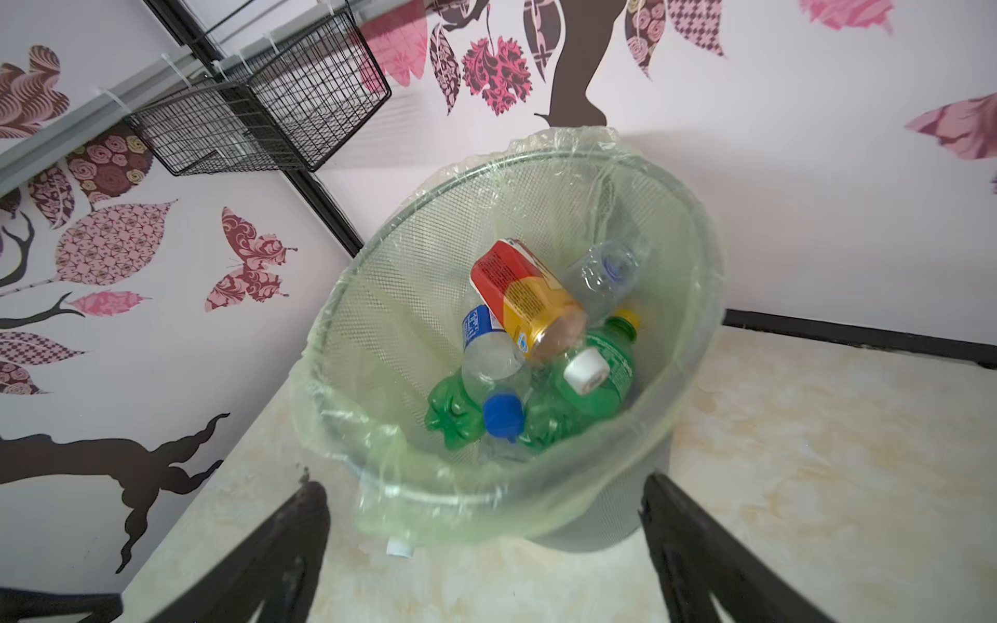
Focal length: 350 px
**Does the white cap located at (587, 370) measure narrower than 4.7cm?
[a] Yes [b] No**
a

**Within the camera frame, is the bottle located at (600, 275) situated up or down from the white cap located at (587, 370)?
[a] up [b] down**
a

